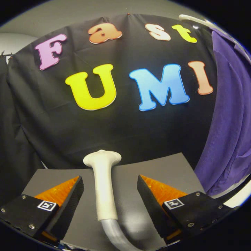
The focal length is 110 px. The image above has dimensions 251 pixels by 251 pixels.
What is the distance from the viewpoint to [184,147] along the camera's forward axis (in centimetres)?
77.6

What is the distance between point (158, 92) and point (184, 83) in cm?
21.0

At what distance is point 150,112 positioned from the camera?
711 mm

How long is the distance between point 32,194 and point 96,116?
0.601m

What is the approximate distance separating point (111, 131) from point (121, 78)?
0.393 meters

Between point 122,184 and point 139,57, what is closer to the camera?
point 122,184

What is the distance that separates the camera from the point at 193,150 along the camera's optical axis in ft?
2.579

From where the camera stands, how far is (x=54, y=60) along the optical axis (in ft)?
1.692

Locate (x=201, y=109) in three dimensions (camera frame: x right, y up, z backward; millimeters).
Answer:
(542, 135, -677)

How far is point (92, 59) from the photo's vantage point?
581 mm

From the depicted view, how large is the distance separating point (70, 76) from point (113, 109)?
1.209ft

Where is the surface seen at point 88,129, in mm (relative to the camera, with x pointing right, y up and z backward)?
(-235, -31, -705)

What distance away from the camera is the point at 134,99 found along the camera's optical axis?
690 millimetres

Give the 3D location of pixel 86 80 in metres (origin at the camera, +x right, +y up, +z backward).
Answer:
(-0.226, 0.320, -0.619)

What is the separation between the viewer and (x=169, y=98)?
67.5cm

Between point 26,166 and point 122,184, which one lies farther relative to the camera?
point 26,166

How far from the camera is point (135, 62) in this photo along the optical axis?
1.976 ft

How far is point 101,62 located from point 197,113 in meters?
0.739

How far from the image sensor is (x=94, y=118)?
69.6 cm

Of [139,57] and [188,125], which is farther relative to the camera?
[188,125]

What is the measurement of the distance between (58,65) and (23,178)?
936mm
